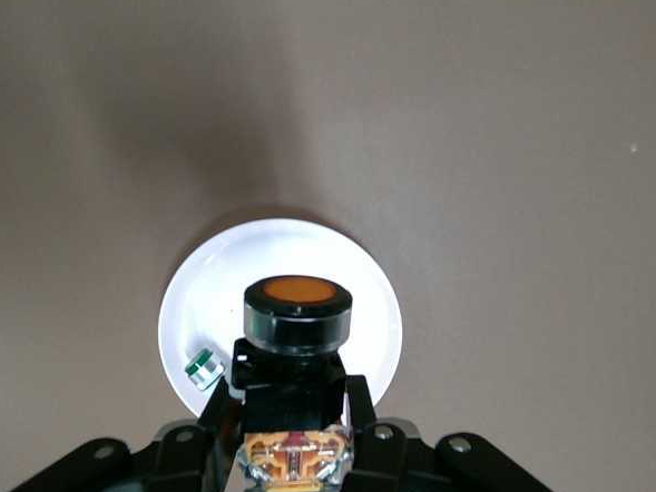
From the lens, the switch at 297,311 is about 12 cm away.
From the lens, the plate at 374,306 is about 34 cm away.
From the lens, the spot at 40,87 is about 30 cm away.
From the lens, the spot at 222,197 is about 32 cm away.
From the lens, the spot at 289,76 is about 31 cm away.
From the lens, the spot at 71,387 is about 34 cm away.
